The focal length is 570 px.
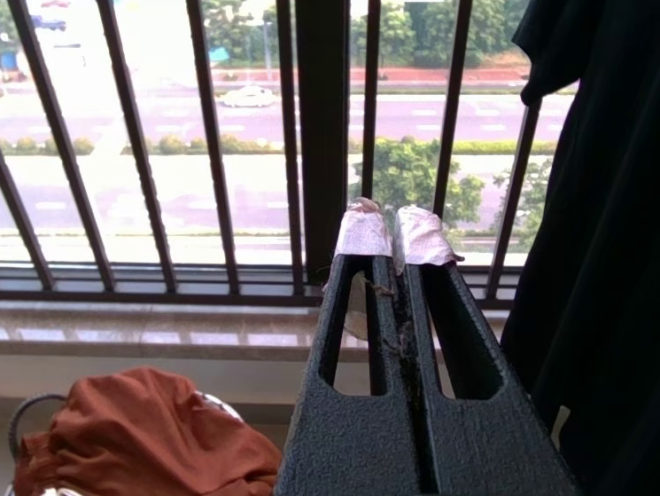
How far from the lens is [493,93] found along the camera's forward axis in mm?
859

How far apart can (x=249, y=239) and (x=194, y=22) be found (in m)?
0.439

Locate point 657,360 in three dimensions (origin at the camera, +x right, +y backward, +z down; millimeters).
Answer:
(267, -457, 91)

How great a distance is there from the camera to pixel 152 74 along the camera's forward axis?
89.0 centimetres

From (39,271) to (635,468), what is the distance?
1091mm

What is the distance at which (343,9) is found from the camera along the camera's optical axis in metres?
0.790

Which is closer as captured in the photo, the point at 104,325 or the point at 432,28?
the point at 432,28

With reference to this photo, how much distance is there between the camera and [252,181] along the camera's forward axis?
3.397 feet

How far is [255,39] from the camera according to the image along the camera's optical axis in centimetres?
85.2

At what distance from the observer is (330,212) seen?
1026mm

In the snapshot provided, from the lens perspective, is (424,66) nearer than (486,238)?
Yes

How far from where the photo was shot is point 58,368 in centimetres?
120.4

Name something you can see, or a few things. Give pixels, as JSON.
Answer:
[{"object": "laundry basket", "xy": [29, 412]}]

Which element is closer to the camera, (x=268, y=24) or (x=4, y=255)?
(x=268, y=24)

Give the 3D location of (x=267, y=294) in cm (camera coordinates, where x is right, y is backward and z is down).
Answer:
(-11.7, -112.2, 8.8)

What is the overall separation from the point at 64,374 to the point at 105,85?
63.7 centimetres

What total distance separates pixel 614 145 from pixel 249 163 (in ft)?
2.216

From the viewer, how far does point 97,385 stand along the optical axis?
0.834 metres
